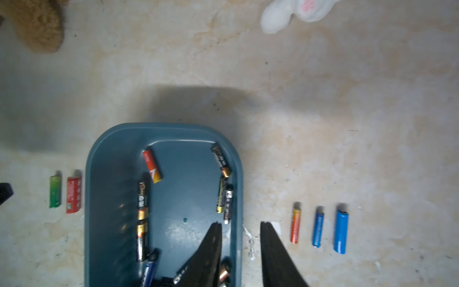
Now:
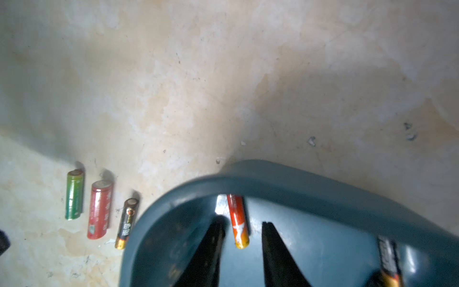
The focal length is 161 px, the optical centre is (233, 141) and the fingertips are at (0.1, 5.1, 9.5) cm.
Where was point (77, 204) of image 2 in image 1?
[57, 196]
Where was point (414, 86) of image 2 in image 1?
[211, 89]
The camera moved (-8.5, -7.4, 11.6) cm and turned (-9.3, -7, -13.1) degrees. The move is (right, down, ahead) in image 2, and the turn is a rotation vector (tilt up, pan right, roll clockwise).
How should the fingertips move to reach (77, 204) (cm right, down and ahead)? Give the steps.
Match in image 1: (57, 196)
Lens distortion: small
Corrected for the turn = (57, 196) rotated by (9.3, 7, 13.1) degrees = (94, 131)
Parallax in y = 131 - 204 = -73 px
Pixels from centre = 131 - 141 = -10 px
Depth = (focal length * move down - pixels from centre * move ahead) / parallax = (161 * (-7.4) - (-10) * 11.6) / (-73) = (-1191.4 - (-116)) / (-73) = -1075.4 / (-73) = 14.7 cm
Right of the camera ~ -14.3 cm
Down from the camera ~ 5.4 cm
Offset = (right, down, depth) - fingertips = (-14.3, 5.4, 14.7) - (0.1, 5.1, 9.5) = (-14.4, 0.3, 5.2) cm
Would the fingertips close on that exact spot? no
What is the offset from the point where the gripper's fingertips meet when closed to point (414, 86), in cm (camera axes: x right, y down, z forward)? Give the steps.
Match in image 1: (211, 89)
Lens distortion: small
Corrected for the turn = (211, 89) rotated by (9.3, 7, 13.1) degrees = (246, 57)
Parallax in x = 246 - 414 = -168 px
Pixels from centre = 246 - 233 = 13 px
Depth = (focal length * move right - pixels from centre * move ahead) / parallax = (161 * (-8.5) - 13 * 11.6) / (-168) = (-1368.5 - 150.8) / (-168) = -1519.3 / (-168) = 9.0 cm
Right of the camera ~ 10.1 cm
Down from the camera ~ -2.9 cm
Offset = (right, down, depth) - fingertips = (10.1, -2.9, 9.0) - (0.1, 5.1, 9.5) = (10.0, -8.0, -0.5) cm
Would the fingertips close on that exact spot? no
